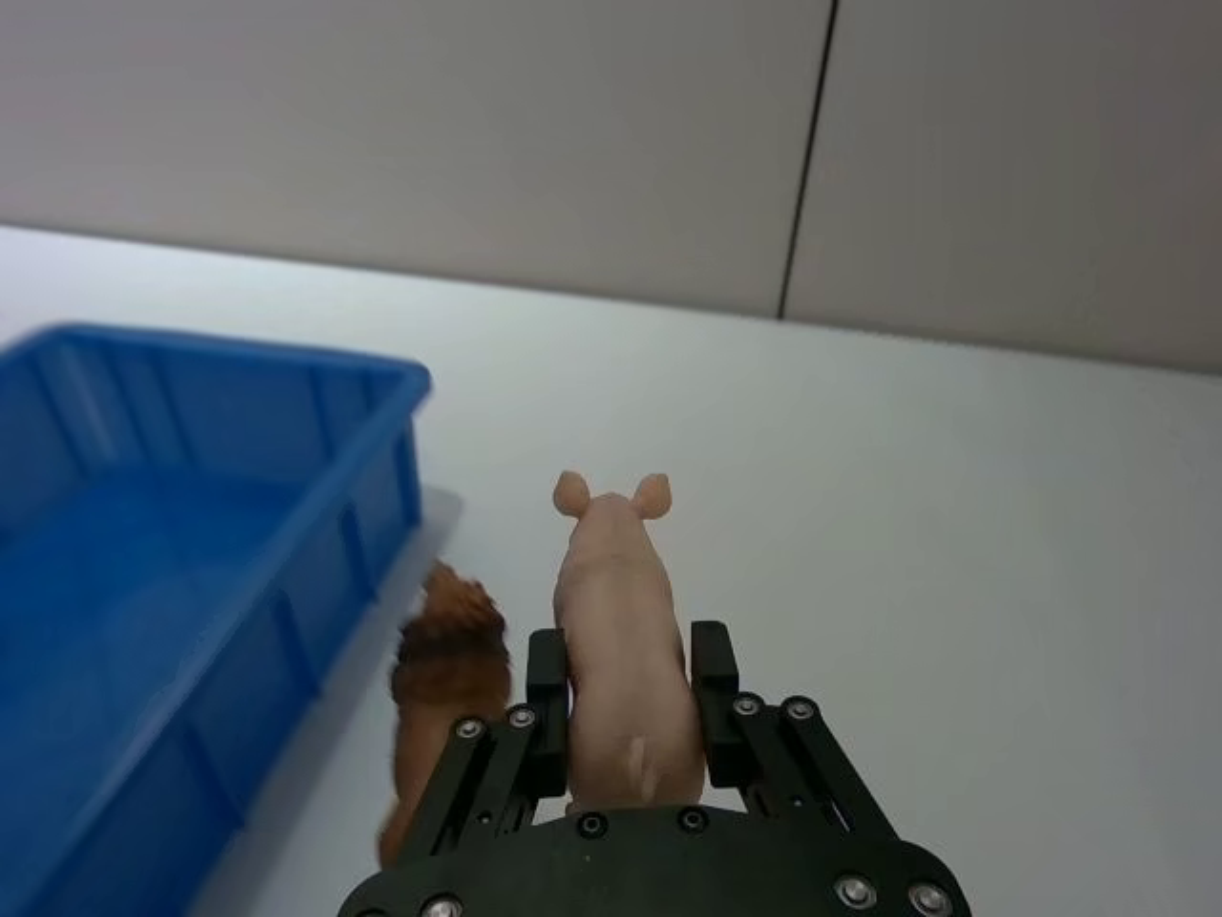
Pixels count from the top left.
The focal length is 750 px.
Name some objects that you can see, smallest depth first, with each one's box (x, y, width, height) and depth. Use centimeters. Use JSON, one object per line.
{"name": "brown toy lion", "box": [378, 562, 134, 305], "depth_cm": 19.8}
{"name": "blue plastic bin", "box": [0, 327, 430, 590], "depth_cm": 32.3}

